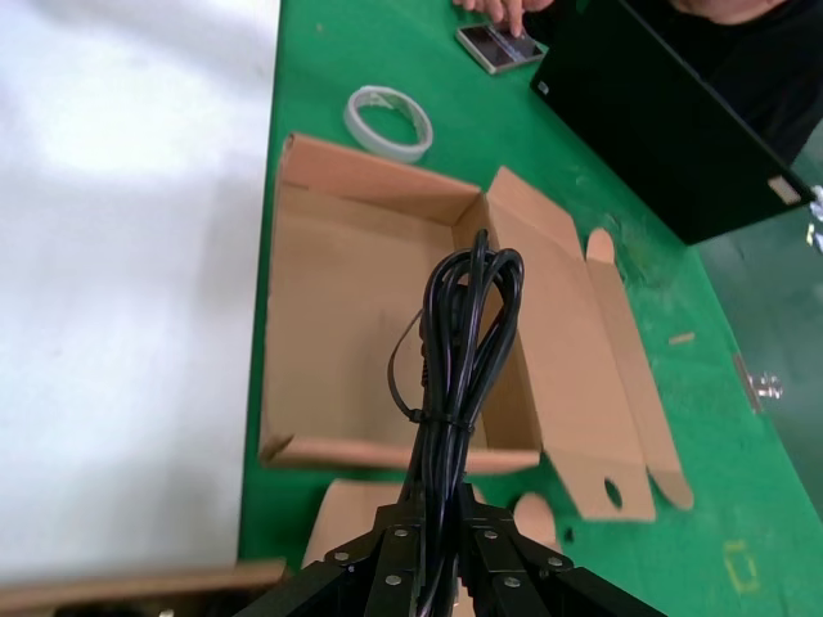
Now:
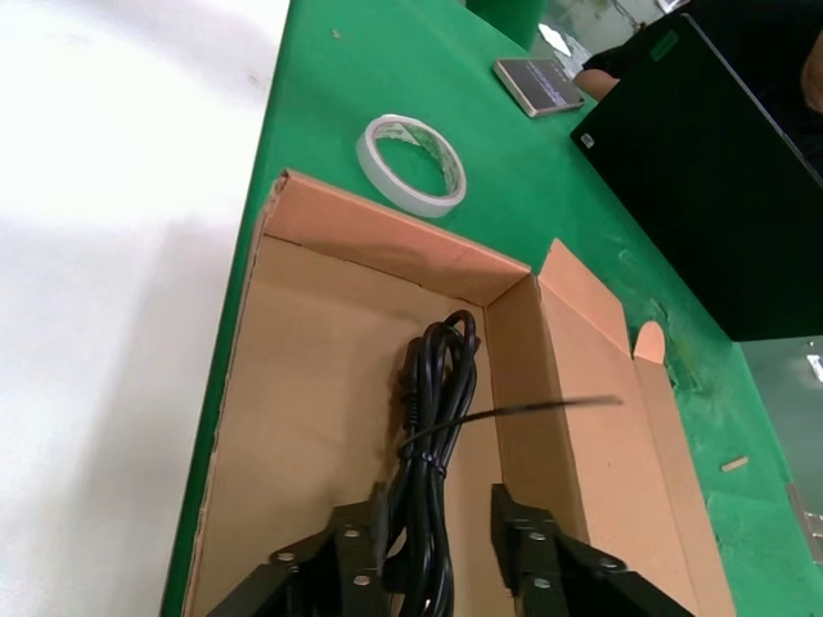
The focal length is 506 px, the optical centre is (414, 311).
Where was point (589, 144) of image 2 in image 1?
[545, 91]
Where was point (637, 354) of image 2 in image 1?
[588, 256]
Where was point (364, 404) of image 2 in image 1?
[364, 291]
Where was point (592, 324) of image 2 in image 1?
[541, 231]
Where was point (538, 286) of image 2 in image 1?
[486, 201]
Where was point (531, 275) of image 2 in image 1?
[481, 193]
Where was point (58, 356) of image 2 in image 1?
[165, 263]
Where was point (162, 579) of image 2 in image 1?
[246, 385]
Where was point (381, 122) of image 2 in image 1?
[360, 93]
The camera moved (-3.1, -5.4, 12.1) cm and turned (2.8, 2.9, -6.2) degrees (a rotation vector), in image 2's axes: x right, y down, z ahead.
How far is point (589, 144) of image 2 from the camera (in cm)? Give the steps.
Same point in image 1: (545, 91)
Lens distortion: small
Without the rotation = (545, 91) rotated by (-2.8, -2.9, 6.2) degrees = (537, 136)
Shift in x = 537 − 589 = -52 px
Pixels from centre = 537 − 414 = 123 px
Depth = (focal length × move right − pixels from centre × move ahead) ÷ shift = (506 × (-3.1) − 123 × 12.1) ÷ (-52) = (-1568.6 − 1488.3) ÷ (-52) = -3056.9 ÷ (-52) = 58.8 cm
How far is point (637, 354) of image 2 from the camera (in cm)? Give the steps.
Same point in image 1: (588, 256)
Lens distortion: small
Without the rotation = (588, 256) rotated by (-2.8, -2.9, 6.2) degrees = (563, 299)
Shift in x = 563 − 637 = -74 px
Pixels from centre = 563 − 414 = 149 px
Depth = (focal length × move right − pixels from centre × move ahead) ÷ shift = (506 × (-3.1) − 149 × 12.1) ÷ (-74) = (-1568.6 − 1802.9) ÷ (-74) = -3371.5 ÷ (-74) = 45.6 cm
